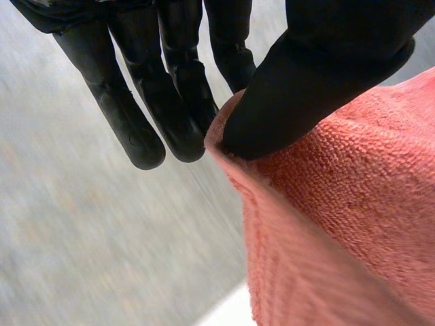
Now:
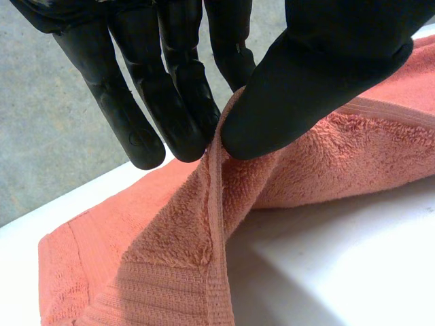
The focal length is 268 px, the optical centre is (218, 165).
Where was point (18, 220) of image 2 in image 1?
out of view
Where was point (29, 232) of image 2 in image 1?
out of view
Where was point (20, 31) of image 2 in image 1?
[96, 228]
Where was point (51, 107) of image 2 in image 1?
[121, 289]
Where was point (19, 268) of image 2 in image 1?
out of view
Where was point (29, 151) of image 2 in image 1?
out of view
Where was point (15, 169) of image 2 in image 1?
out of view
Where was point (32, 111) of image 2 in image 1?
[104, 297]
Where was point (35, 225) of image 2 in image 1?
out of view
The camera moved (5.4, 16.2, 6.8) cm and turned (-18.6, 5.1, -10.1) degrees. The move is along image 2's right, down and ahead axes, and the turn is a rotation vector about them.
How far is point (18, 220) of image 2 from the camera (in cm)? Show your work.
Match in image 1: out of view, so can't triangulate
Estimated depth: about 57.3 cm
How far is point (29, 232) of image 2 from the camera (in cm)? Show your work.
Match in image 1: out of view, so can't triangulate
Estimated depth: about 45.2 cm
